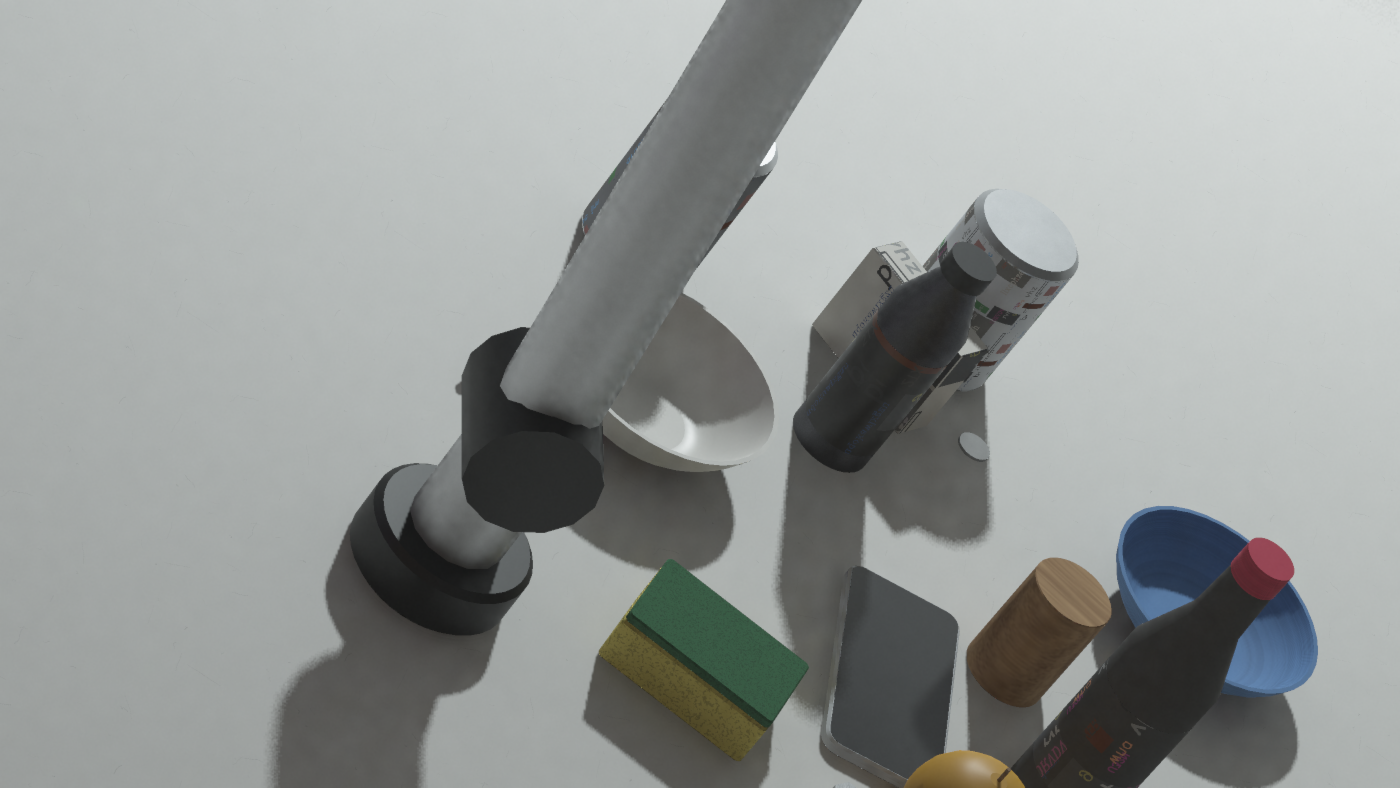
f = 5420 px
what's the real distance the phone @ x=889, y=678 to the bottle @ x=893, y=361
A: 0.7 m B: 0.4 m C: 0.2 m
C

Does the gap between the lens and pixel x=1107, y=696 exceed 2 m?
A: No B: Yes
B

Determine the distance from the coin @ x=973, y=447 to pixel x=1358, y=50.
A: 1.4 m B: 0.4 m C: 0.7 m D: 2.6 m
C

Could you estimate how far the phone @ x=889, y=678 is from the camera?
A: 5.1 m B: 3.1 m
B

What's the depth to the coin @ x=973, y=447?
A: 3.3 m B: 2.2 m C: 1.5 m
A

